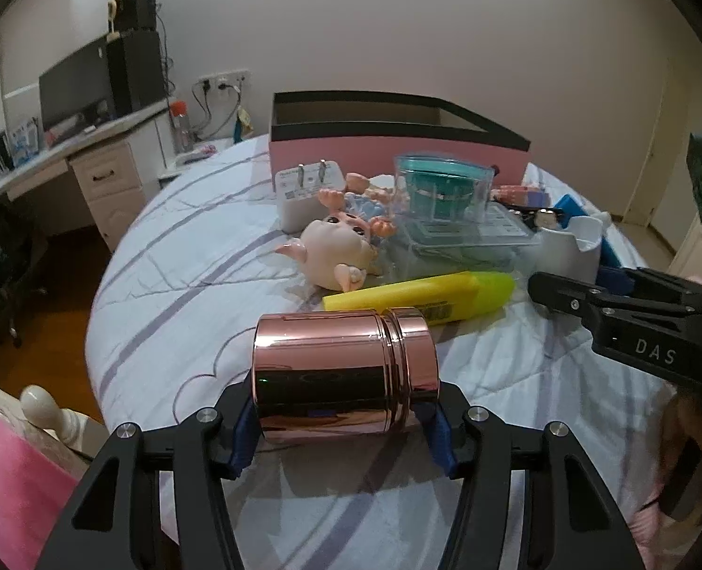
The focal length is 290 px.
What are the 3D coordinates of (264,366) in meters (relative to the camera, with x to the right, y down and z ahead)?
(-0.025, 0.023, 0.078)

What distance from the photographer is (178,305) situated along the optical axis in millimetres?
135

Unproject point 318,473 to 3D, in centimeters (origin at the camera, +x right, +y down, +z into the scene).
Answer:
(-1.1, 6.6, 8.6)

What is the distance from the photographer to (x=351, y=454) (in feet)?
0.302

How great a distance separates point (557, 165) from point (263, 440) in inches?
91.51

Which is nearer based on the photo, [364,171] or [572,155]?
[364,171]

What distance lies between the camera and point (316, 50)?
3.235ft

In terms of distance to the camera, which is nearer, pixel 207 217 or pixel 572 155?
pixel 207 217

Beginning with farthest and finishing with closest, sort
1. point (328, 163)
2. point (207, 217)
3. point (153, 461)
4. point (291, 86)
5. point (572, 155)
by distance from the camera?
point (572, 155), point (291, 86), point (207, 217), point (328, 163), point (153, 461)

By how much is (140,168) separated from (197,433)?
1106 mm

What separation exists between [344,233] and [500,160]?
23.0 centimetres

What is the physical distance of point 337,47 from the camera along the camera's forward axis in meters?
0.987

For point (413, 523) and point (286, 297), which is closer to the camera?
point (413, 523)

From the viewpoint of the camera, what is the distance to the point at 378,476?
8.6 cm

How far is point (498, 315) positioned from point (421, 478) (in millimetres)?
96

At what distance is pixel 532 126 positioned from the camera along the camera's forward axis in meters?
1.363

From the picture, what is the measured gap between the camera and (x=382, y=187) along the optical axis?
7.63 inches

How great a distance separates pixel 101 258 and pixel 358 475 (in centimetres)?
181.0

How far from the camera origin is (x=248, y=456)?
72mm

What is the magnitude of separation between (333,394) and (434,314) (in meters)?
0.071

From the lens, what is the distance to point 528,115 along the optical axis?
1309 millimetres

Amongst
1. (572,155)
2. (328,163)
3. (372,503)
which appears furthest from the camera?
(572,155)

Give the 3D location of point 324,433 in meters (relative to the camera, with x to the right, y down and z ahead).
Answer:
(-0.008, 0.045, 0.080)
